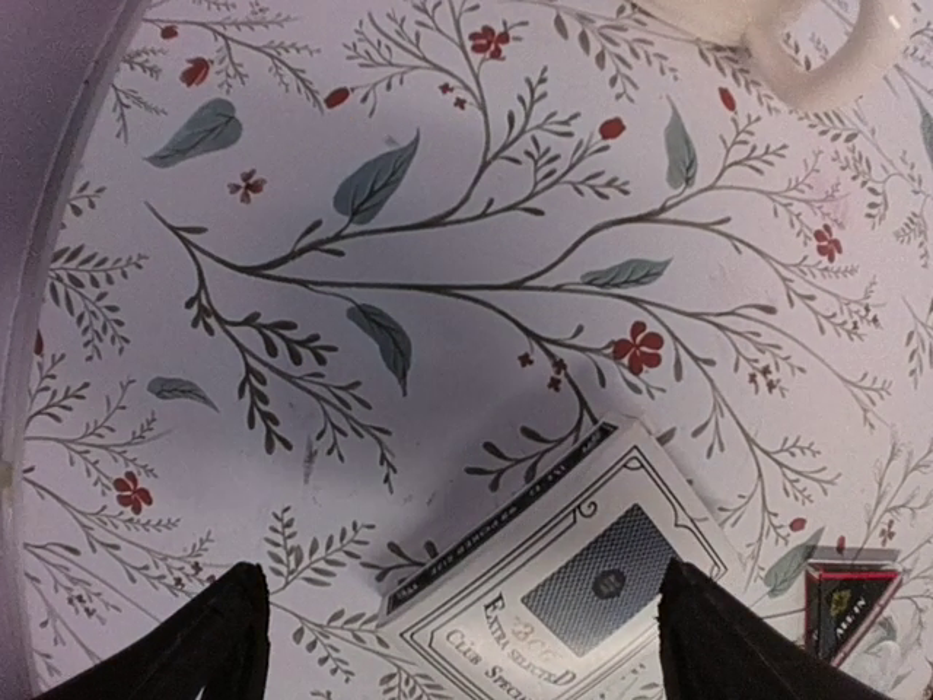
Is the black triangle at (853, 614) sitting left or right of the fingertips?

Right.

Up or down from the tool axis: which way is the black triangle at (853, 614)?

It's down in the gripper's frame.

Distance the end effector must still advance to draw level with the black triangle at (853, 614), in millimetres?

The black triangle at (853, 614): 17 millimetres.

